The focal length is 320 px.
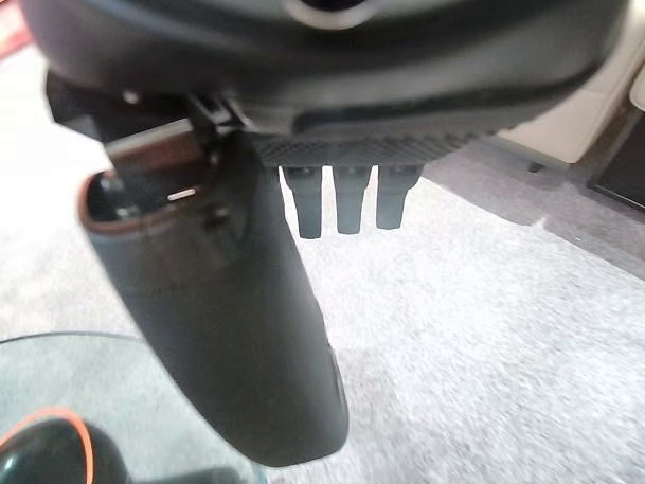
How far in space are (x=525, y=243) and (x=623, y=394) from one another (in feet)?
0.93

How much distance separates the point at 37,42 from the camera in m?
0.05

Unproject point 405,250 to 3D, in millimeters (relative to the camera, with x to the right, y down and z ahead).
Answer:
(172, 18, 665)

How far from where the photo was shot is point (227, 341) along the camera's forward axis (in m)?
0.07

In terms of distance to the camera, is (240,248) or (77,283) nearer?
(240,248)

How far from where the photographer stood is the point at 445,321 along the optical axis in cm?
55.9

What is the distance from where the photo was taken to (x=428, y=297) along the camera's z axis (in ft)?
1.94

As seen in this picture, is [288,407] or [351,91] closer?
[351,91]

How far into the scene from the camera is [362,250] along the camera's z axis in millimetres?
685

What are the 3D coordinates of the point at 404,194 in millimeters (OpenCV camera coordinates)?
(32, -19, 125)

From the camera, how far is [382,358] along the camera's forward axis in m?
0.54

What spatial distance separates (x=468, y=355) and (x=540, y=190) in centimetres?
41.5

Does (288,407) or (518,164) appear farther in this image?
(518,164)

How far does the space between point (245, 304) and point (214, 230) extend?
0.056 ft

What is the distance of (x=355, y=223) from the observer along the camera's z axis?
0.15m

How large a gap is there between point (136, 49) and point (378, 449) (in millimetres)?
548

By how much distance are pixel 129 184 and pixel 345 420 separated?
0.09 metres

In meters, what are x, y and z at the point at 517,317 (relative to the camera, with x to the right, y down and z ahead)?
(0.332, 0.129, 0.541)

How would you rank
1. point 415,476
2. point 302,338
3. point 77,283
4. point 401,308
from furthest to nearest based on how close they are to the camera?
point 77,283 → point 401,308 → point 415,476 → point 302,338

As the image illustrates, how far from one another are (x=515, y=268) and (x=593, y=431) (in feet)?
0.89

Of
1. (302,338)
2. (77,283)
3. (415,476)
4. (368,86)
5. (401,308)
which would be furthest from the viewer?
(77,283)

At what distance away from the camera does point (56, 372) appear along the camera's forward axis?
26.46 inches

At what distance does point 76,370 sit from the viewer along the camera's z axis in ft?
2.18
